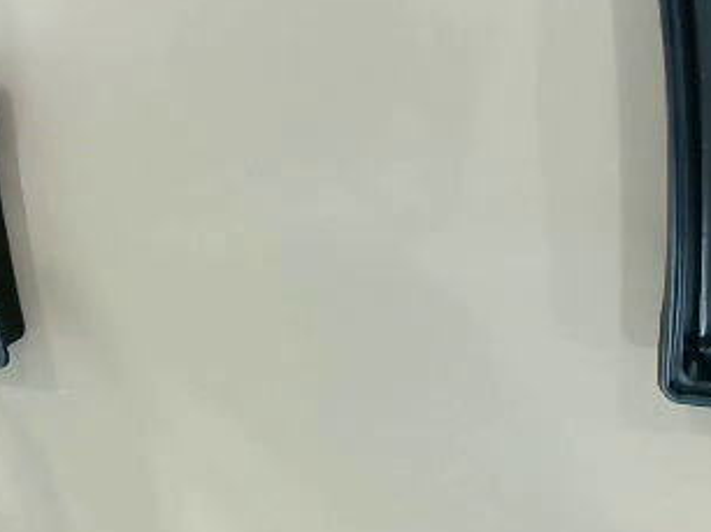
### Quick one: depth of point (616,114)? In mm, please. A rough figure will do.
320 millimetres

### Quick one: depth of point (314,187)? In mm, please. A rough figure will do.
385 millimetres

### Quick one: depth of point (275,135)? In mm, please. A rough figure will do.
389 millimetres

